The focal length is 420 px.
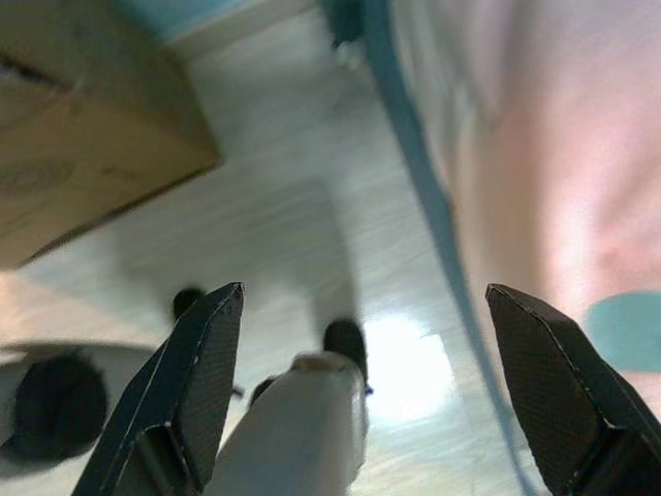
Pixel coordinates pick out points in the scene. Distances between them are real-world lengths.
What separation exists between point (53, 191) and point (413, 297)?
48.2 centimetres

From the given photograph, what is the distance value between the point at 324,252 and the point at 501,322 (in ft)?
1.757

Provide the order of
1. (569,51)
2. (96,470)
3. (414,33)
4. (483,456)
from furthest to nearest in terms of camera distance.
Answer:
(483,456) > (414,33) > (569,51) > (96,470)

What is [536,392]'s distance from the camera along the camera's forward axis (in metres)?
0.087

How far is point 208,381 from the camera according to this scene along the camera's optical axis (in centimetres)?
8.2

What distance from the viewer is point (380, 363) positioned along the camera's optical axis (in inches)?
24.07

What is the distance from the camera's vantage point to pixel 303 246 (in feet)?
2.105

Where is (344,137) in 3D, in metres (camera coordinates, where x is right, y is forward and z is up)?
(0.021, 0.647, 0.158)

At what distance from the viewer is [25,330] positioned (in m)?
0.665

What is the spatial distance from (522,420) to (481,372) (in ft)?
1.842

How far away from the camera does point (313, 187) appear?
65.1 centimetres

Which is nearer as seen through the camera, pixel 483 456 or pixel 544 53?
pixel 544 53

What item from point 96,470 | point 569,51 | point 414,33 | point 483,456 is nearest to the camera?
point 96,470

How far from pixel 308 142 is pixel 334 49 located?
147 mm

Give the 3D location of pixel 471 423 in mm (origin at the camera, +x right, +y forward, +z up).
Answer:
(202, 599, -262)

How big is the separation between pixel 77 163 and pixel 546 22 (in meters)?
0.459

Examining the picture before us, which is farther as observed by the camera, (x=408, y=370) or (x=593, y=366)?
(x=408, y=370)

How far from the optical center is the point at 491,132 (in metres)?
0.223

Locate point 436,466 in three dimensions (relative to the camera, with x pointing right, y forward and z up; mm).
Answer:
(152, 599, -325)

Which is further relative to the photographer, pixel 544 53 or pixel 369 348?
pixel 369 348

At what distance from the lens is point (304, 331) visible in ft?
2.071

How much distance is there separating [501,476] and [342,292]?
343mm

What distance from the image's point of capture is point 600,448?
6.9 cm
